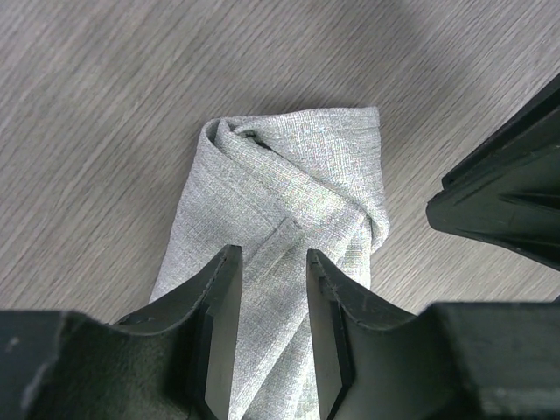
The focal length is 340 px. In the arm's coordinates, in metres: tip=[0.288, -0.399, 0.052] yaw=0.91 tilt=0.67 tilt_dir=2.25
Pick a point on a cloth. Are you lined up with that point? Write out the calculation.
Cloth: pixel (281, 185)
Spot straight below the gripper: (269, 247)
Error right in the picture ~ 0.006 m
Error up in the picture ~ 0.027 m
Picture right, in the arm's axes = (cos(yaw), sin(yaw)) = (cos(0.91), sin(0.91)) = (0.614, 0.790)
Picture up, in the arm's axes = (-sin(yaw), cos(yaw)) = (-0.790, 0.614)
Move = error right * picture right + error up * picture up = 0.006 * (0.614, 0.790) + 0.027 * (-0.790, 0.614) = (-0.018, 0.021) m
New position = tip + move = (0.288, -0.399) + (-0.018, 0.021) = (0.270, -0.378) m
Distance to move = sqrt((-0.018)**2 + 0.021**2) = 0.028 m
Lined up (within 0.02 m)? 0.028 >= 0.02, so no
